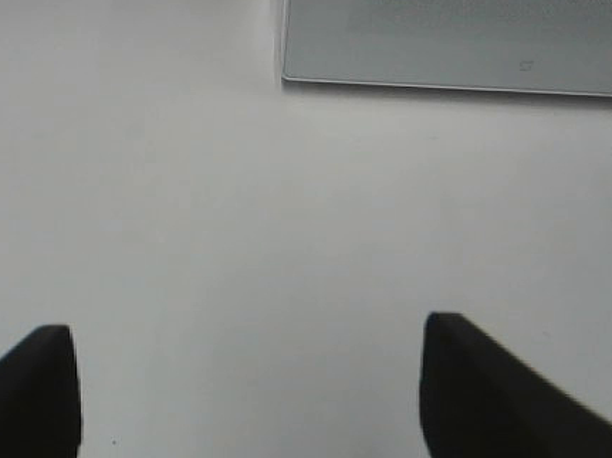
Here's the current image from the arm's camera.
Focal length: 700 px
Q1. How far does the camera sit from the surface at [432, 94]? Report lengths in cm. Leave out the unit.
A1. 58.0

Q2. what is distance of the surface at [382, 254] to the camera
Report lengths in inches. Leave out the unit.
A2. 18.5

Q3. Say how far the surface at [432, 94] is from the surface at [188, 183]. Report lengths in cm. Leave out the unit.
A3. 22.0

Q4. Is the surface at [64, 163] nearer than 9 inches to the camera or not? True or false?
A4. false

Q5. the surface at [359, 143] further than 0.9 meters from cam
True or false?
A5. false

